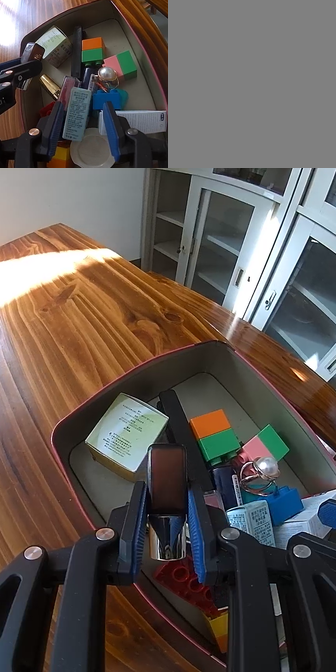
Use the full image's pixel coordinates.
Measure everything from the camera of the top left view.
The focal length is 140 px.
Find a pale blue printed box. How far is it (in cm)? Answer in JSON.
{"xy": [77, 114], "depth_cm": 15.2}
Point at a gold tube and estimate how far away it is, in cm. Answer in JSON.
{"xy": [50, 86], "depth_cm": 21.6}
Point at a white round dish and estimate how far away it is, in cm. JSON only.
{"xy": [92, 153], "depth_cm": 15.9}
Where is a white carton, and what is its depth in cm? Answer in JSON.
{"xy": [139, 120], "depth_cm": 12.6}
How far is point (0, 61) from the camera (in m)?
0.328
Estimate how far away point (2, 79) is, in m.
0.105
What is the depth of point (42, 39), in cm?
22.4
